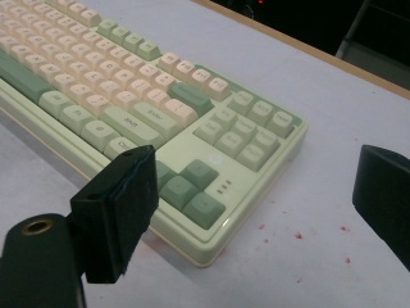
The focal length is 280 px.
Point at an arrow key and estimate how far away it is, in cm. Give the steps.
Position in the image: (203, 208)
Edge pixels: (193, 200), (216, 219)
Span in pixels = sqrt((216 - 193)**2 + (219 - 200)**2) = 30 px
True span ~ 1.7 cm
Depth = focal length * true span / span in pixels = 280 * 1.7 / 30 = 15.9 cm
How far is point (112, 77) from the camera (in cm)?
23.8
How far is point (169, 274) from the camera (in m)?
0.16
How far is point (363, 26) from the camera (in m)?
1.47
